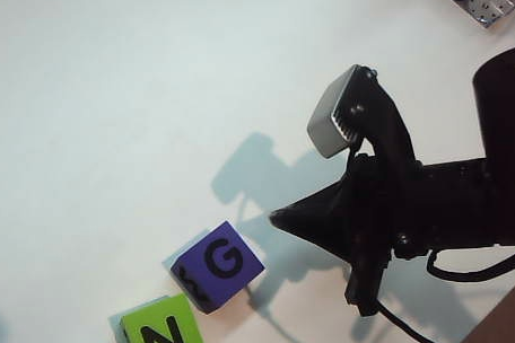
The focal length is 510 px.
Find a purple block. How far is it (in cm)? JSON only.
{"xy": [218, 266], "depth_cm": 39.8}
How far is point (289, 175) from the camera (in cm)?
49.2
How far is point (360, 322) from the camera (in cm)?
46.6
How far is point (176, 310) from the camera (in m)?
0.381
